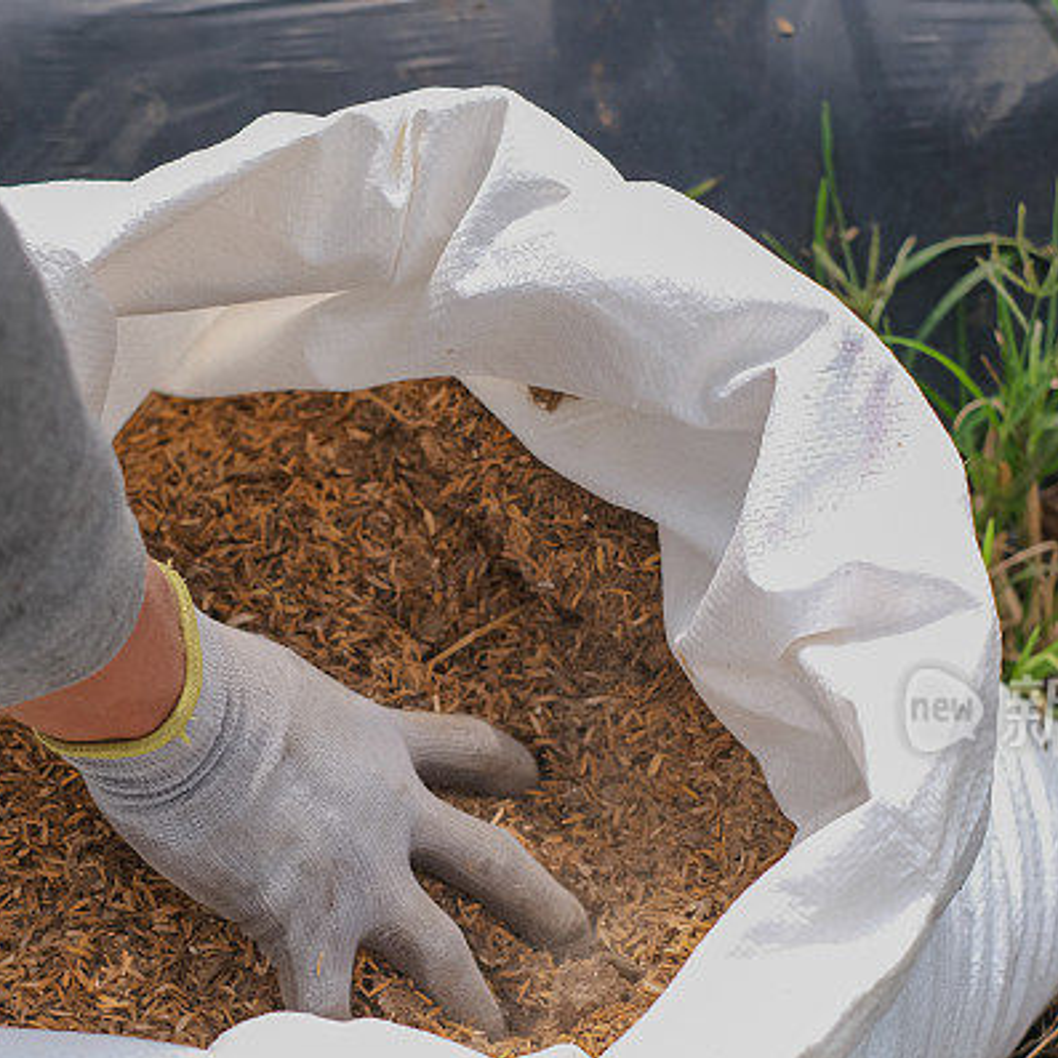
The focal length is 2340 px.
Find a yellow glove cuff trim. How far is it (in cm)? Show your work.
Position in the image: (177, 712)
Edges: (105, 758), (198, 622)
Size in the image = sqrt((198 - 105)^2 + (758 - 622)^2) = 165 px
Actual size: about 5.4 cm
Distance from the camera = focal length * actual size / size in the image = 2340 * 5.4 / 165 = 76.6 cm
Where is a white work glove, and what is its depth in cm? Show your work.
Position in the image: (329, 824)
Edges: (46, 739), (579, 952)
Size in the image = sqrt((579 - 46)^2 + (952 - 739)^2) = 574 px
Actual size: about 20.1 cm
Distance from the camera = focal length * actual size / size in the image = 2340 * 20.1 / 574 = 81.9 cm
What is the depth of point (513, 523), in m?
0.896
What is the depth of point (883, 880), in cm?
71.5
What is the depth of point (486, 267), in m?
0.808
